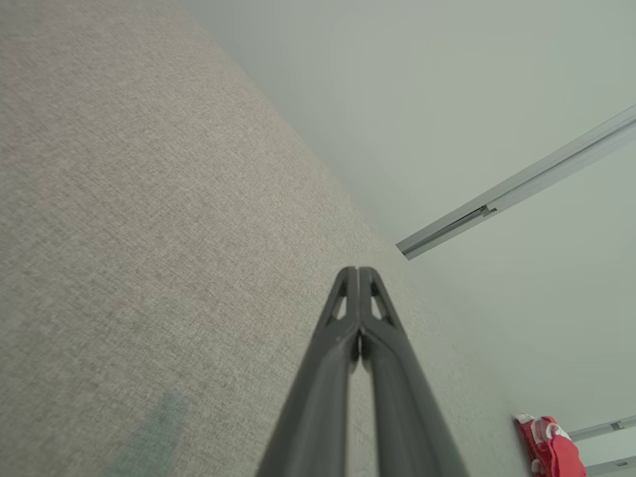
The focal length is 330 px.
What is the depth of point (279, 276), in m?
0.238
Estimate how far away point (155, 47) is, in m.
0.263
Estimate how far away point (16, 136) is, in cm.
14.3
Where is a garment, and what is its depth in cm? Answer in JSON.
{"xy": [552, 448], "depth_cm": 45.3}
